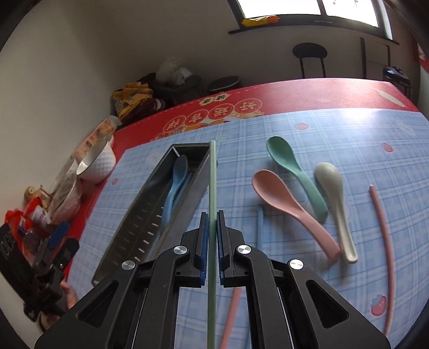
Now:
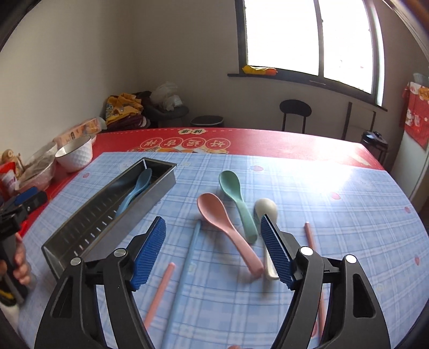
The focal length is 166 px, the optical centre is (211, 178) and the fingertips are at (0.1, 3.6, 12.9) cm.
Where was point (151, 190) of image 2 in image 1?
[195, 182]
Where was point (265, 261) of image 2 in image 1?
[340, 241]
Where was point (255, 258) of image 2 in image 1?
[331, 240]
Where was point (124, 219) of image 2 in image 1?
[174, 226]
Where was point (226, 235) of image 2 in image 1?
[297, 219]
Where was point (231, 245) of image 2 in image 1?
[302, 230]
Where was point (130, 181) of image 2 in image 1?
[165, 175]
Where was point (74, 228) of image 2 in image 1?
[119, 246]
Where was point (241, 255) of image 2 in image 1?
[315, 240]
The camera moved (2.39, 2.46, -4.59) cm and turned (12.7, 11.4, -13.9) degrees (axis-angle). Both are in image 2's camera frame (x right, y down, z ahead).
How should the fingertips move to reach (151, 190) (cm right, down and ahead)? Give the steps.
Match in image 1: (195, 182)
Lens distortion: small
With the camera's turn undone = (195, 182) rotated by (-12.7, -11.4, 13.9) degrees = (155, 212)
Shift in y = 212 - 190 = 22 px
Pixels from centre = 212 - 178 = 34 px
Depth = (focal length * move down - pixels from centre * move ahead) / shift = (166 * 2.46 - 34 * (-4.59)) / 22 = (408.36 - (-156.06)) / 22 = 564.42 / 22 = 25.7 cm
Right of the camera ~ -9.7 cm
Down from the camera ~ 1.9 cm
Offset = (right, down, depth) - fingertips = (-9.7, 1.9, 25.7) - (0.1, 3.6, 12.9) = (-9.8, -1.7, 12.8) cm
If I closed now, would that point be between the fingertips? no
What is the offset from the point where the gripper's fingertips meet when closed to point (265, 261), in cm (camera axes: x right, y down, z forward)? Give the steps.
Match in image 1: (340, 241)
Lens distortion: too large to triangulate
Depth ~ 17.6 cm
Right of the camera ~ 6.5 cm
Down from the camera ~ 10.0 cm
Offset = (right, down, depth) - fingertips = (6.5, 10.0, 17.6) - (0.1, 3.6, 12.9) = (6.4, 6.4, 4.7) cm
If I closed now, would that point be between the fingertips? no
